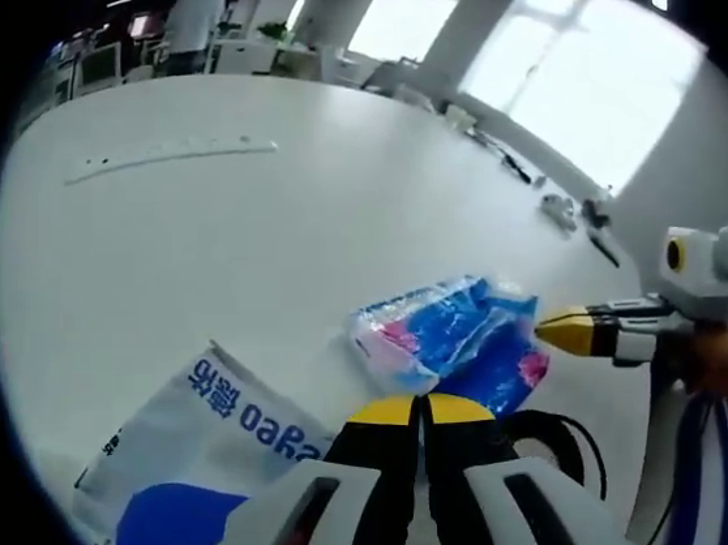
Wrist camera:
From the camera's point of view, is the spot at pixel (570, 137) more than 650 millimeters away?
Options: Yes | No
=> Yes
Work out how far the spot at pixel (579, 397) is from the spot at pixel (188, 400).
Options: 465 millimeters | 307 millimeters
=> 307 millimeters
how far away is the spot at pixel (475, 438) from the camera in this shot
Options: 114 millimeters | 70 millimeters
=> 70 millimeters
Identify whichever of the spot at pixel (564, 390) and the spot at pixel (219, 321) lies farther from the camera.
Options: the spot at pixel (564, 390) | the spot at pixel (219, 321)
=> the spot at pixel (564, 390)
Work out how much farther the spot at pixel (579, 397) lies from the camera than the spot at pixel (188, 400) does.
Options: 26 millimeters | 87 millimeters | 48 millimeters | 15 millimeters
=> 87 millimeters
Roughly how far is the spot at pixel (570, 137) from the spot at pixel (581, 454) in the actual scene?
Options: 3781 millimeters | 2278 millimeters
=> 2278 millimeters
